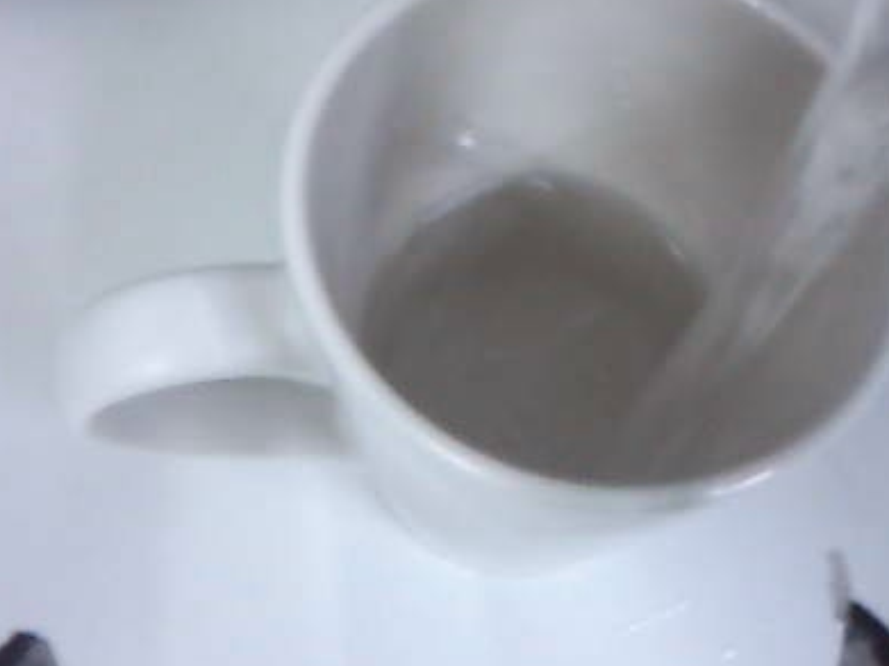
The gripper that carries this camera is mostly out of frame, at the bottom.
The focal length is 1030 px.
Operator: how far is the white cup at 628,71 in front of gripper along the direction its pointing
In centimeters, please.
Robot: 9.6 cm
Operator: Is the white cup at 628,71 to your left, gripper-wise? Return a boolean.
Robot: false
